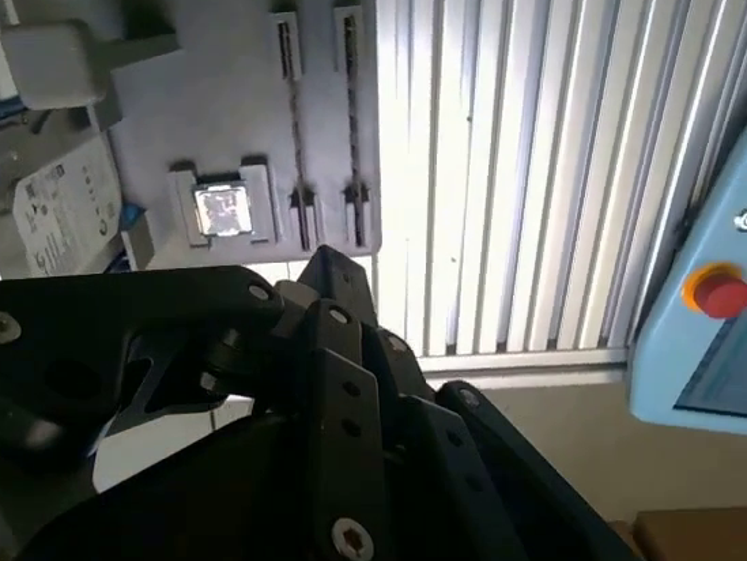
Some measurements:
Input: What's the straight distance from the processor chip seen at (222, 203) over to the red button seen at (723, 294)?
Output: 326 mm
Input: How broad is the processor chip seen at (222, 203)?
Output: 34 mm
